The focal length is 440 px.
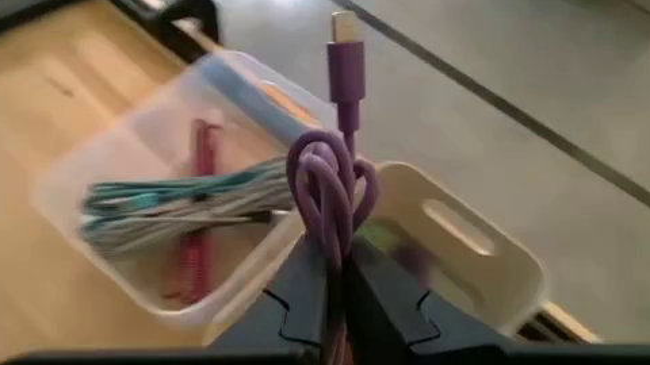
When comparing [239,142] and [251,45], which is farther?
[251,45]

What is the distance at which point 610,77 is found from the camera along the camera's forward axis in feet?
6.544

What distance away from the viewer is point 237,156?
389mm

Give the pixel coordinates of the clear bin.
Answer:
(148, 210)

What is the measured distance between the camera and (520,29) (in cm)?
208.5

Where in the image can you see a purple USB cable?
[331,184]

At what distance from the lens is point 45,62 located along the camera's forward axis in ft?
1.397

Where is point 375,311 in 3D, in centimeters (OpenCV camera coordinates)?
(0.8, 2.1, 7.2)

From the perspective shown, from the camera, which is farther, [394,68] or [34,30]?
[394,68]

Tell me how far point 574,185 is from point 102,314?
1.670m

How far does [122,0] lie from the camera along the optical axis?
1.570 feet

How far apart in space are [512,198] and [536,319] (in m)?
1.263

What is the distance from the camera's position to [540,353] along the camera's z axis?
0.037 m

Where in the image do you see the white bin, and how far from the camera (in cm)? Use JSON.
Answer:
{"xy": [471, 252], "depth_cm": 33.1}

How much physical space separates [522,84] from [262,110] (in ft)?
5.738

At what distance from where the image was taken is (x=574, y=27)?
85.11 inches

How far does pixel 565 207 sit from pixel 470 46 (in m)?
0.817

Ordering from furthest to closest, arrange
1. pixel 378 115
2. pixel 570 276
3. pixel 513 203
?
pixel 378 115 → pixel 513 203 → pixel 570 276

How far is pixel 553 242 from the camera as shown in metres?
1.450

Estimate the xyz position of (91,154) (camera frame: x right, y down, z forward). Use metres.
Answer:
(-0.186, -0.022, 0.336)
